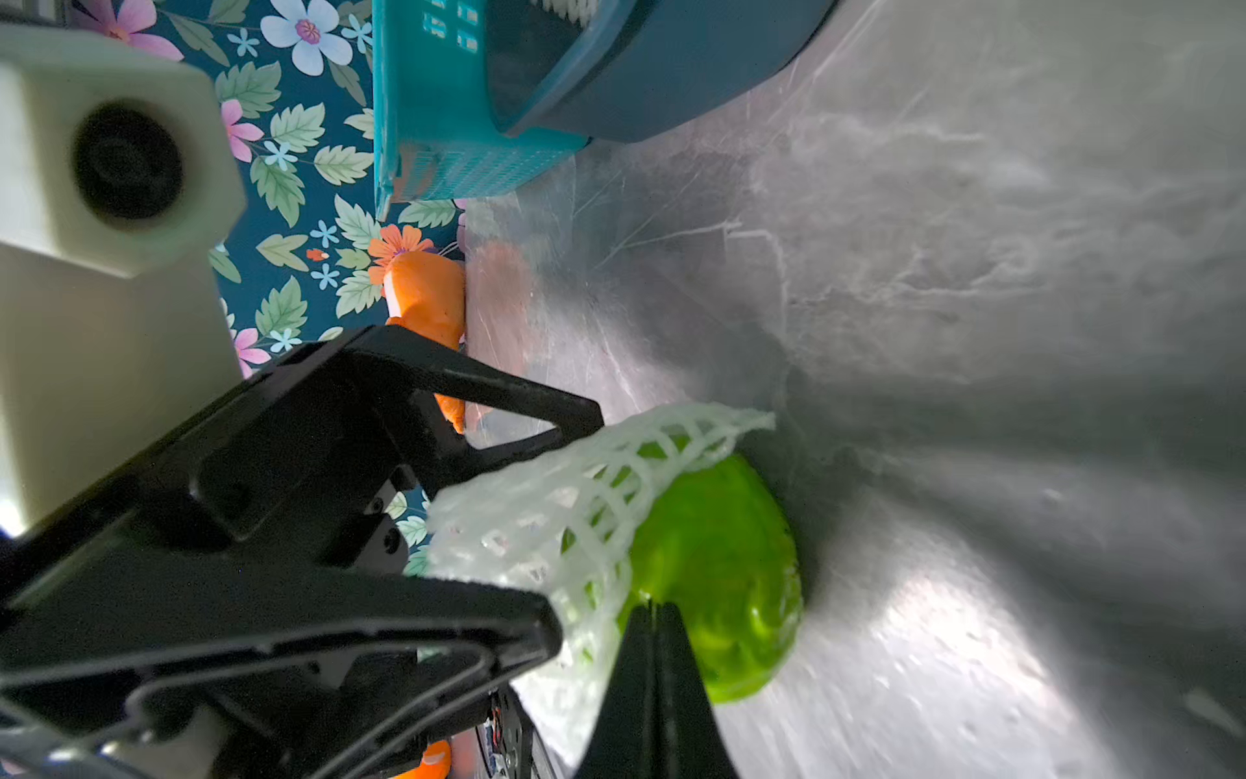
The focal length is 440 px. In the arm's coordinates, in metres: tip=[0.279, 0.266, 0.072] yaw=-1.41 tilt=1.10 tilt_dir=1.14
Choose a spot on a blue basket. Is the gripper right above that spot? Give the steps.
Blue basket: at (443, 152)
Going straight down, the gripper lands at: (710, 608)
Gap right in the image: about -0.154 m
Gap up in the image: about 0.165 m
Image right, in the arm's axes = (cos(yaw), sin(yaw)) = (cos(-1.41), sin(-1.41)) = (0.160, -0.987)
Image up, in the arm's axes = (-sin(yaw), cos(yaw)) = (0.987, 0.160)
Move = gap right * image right + gap up * image up = -0.154 * (0.160, -0.987) + 0.165 * (0.987, 0.160) = (0.138, 0.178) m
New position = tip + move = (0.279, 0.266) + (0.138, 0.178) = (0.417, 0.444) m
Length of the move = sqrt(0.138^2 + 0.178^2) = 0.225 m
Lined up (within 0.02 m)? 0.225 >= 0.02, so no
